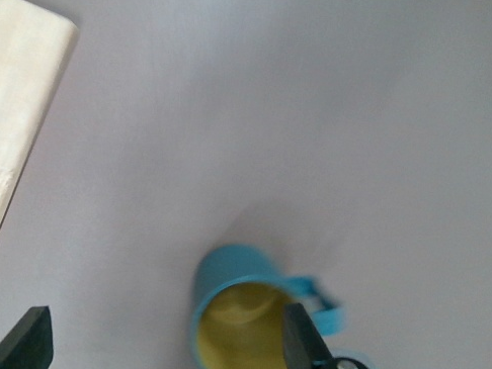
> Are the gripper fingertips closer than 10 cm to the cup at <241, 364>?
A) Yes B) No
B)
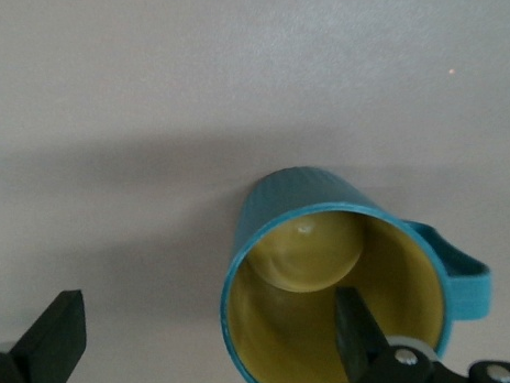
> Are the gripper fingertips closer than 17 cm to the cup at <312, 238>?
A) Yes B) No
A)
